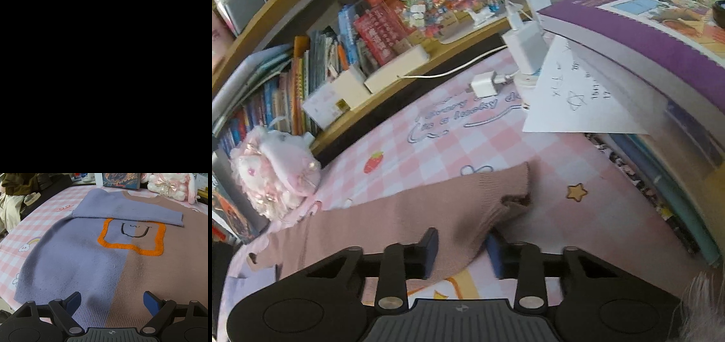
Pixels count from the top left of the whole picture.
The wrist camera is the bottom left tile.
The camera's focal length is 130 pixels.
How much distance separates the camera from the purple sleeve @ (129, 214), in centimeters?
about 30.1 cm

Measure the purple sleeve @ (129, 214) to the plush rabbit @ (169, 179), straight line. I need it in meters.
about 0.247 m

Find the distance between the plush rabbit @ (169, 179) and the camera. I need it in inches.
about 13.5 in

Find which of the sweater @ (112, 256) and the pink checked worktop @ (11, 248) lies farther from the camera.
the pink checked worktop

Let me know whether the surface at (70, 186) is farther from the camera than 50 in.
no

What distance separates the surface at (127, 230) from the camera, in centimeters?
about 26.4 cm

